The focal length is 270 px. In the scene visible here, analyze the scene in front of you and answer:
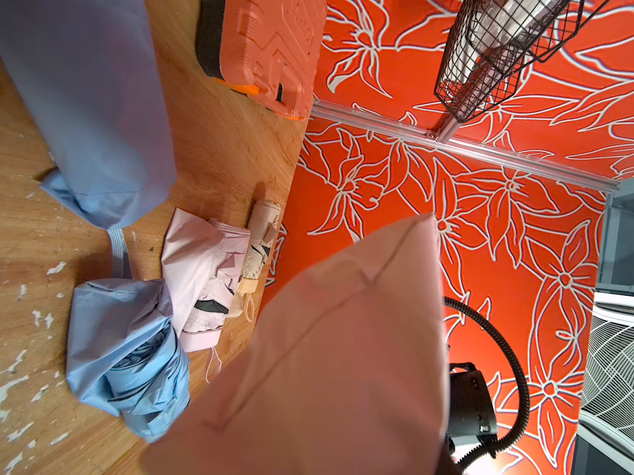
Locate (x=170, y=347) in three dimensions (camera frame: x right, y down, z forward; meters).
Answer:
(-0.129, 0.092, 0.258)

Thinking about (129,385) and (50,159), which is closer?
(50,159)

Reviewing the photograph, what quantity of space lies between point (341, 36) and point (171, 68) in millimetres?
430

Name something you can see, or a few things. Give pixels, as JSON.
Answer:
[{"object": "sleeve", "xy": [331, 349]}]

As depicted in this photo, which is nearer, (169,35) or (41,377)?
(41,377)

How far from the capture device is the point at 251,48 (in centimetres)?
25.8

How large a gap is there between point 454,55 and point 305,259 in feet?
1.937

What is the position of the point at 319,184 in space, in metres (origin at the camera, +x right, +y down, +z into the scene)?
(0.013, -0.153, 0.817)

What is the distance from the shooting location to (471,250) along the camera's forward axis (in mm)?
746

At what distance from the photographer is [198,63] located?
27.7 centimetres

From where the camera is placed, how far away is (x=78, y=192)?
0.180 meters

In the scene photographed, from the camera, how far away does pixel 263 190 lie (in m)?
0.542

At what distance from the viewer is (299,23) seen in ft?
1.162

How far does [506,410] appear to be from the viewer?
696 millimetres

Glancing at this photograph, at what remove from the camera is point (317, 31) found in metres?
0.436

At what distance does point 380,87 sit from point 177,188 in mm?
568

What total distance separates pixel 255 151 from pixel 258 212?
10.0 centimetres
